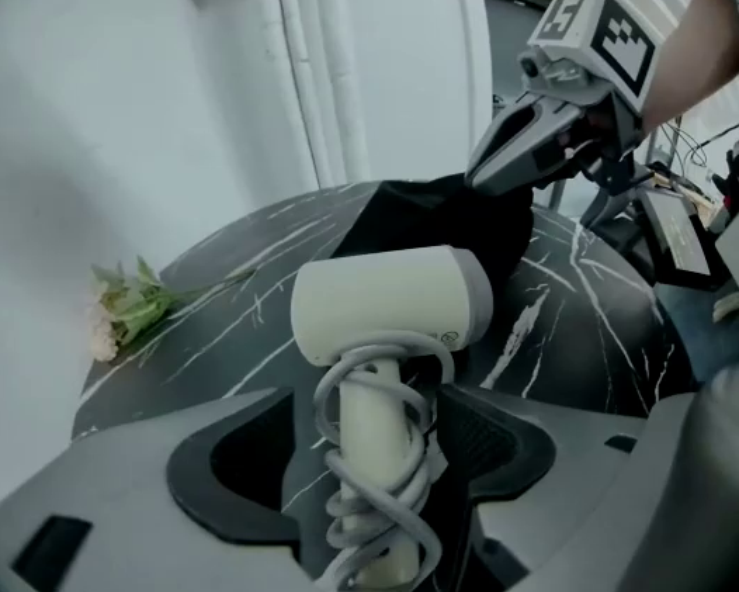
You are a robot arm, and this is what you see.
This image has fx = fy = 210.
**Question:** what depth is pixel column 301, row 111 at
Reply in plain English.
**Answer:** The distance between the lens and pixel column 301, row 111 is 497 mm.

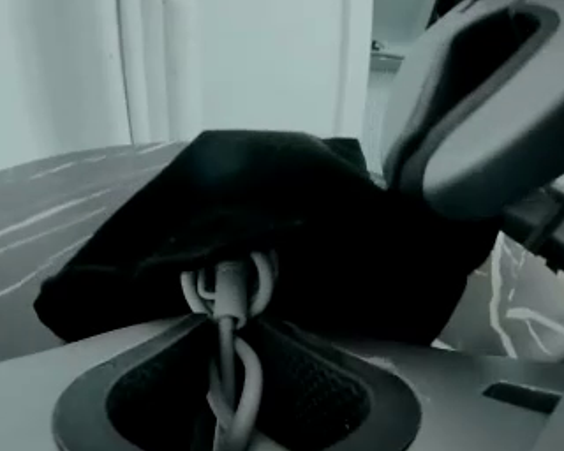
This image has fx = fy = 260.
**Question:** what depth is pixel column 286, row 55 at
Reply in plain English.
**Answer:** The distance between the lens and pixel column 286, row 55 is 737 mm.

